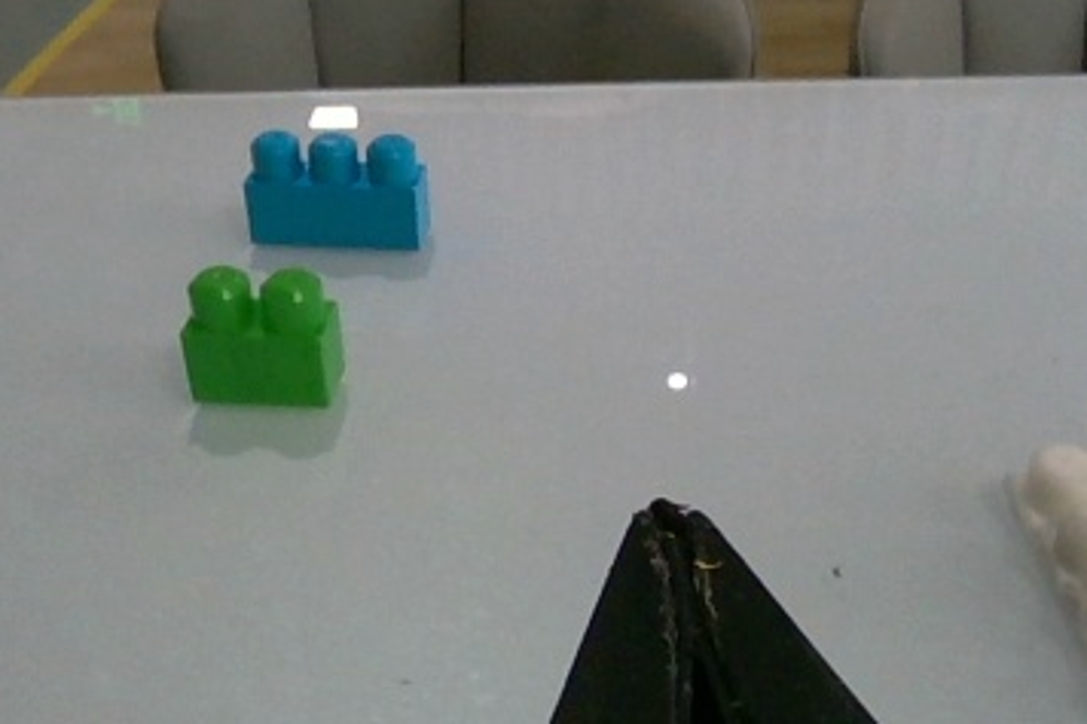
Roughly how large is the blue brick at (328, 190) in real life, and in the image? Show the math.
Actual size ≈ 9.8 cm
Endpoints: (245, 188), (425, 193)
Size in pixels = sqrt((425 - 245)^2 + (193 - 188)^2) = 180 px
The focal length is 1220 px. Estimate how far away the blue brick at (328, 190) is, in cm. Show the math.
Depth = focal length * actual size / size in pixels = 1220 * 9.8 / 180 = 66.4 cm
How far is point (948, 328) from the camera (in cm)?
59.5
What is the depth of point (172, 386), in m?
0.557
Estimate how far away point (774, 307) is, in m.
0.613
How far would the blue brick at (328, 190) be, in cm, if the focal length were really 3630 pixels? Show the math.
Depth = focal length * actual size / size in pixels = 3630 * 9.8 / 180 = 197.6 cm
